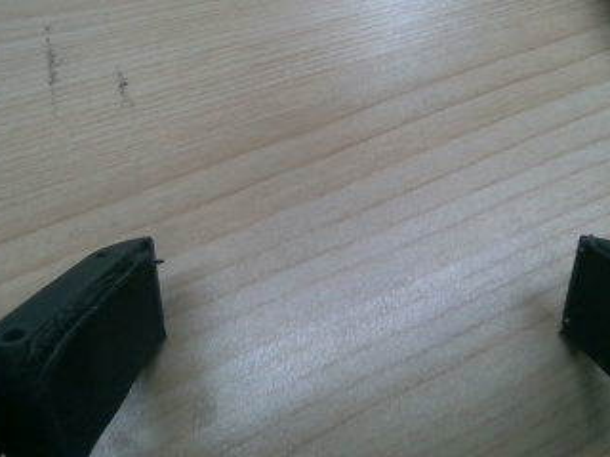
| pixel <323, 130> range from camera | 5 inches |
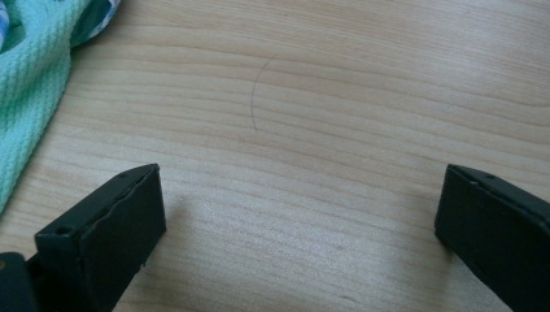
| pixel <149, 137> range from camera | 4 inches |
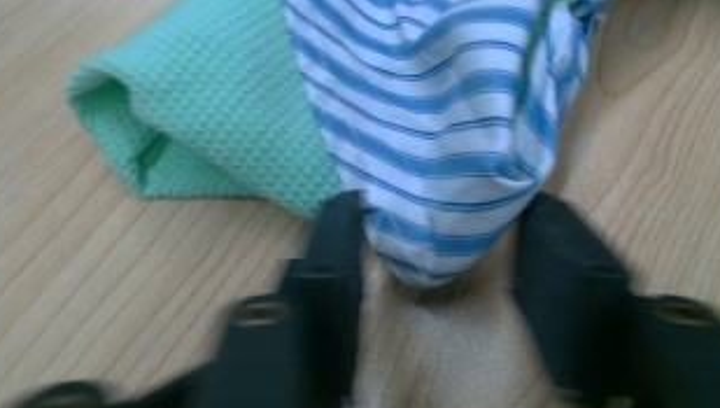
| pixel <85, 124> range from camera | 6 inches |
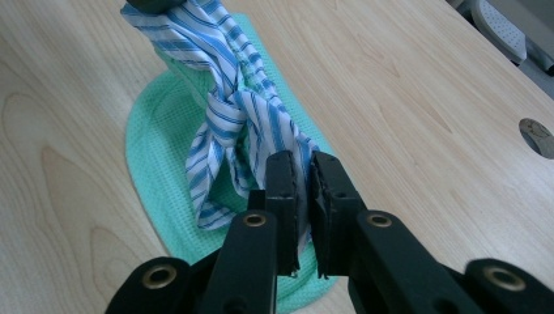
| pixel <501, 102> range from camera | 12 inches |
